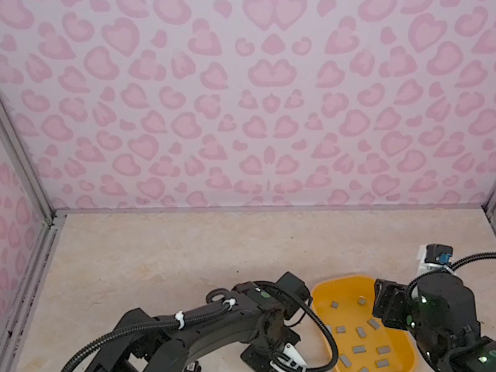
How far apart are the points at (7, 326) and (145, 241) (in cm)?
37.0
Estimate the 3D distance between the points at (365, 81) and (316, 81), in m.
0.104
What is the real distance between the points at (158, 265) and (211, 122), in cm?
36.2
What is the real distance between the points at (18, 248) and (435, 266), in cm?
96.1
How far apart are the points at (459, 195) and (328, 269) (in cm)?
44.9
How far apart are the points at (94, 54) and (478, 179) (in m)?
0.978
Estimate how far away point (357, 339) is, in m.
0.991
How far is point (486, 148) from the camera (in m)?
1.129
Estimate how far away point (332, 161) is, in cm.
115.8
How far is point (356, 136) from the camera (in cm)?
110.4
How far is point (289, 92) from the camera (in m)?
1.022
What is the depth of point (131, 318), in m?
0.547
